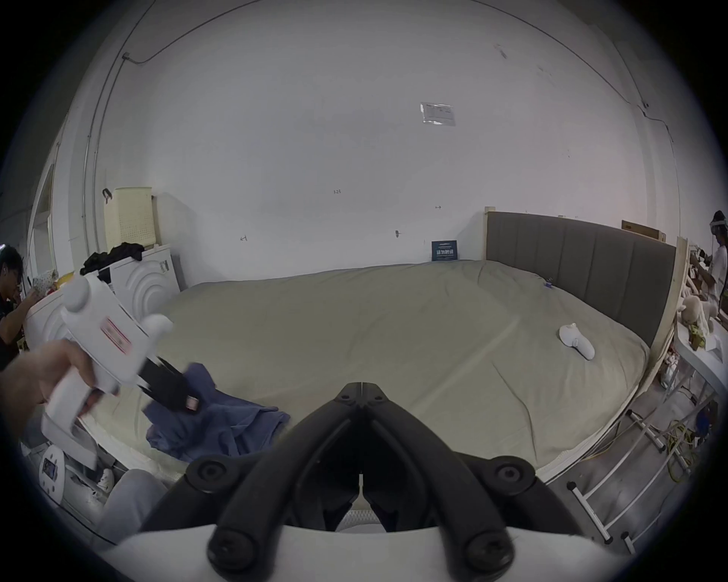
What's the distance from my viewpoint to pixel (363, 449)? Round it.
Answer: about 8 cm
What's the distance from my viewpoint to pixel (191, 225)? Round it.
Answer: about 117 cm
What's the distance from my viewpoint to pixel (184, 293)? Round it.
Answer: about 105 cm
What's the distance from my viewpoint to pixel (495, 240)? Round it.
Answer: about 111 cm
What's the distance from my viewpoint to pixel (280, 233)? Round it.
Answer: about 124 cm
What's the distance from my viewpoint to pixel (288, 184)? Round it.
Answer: about 114 cm
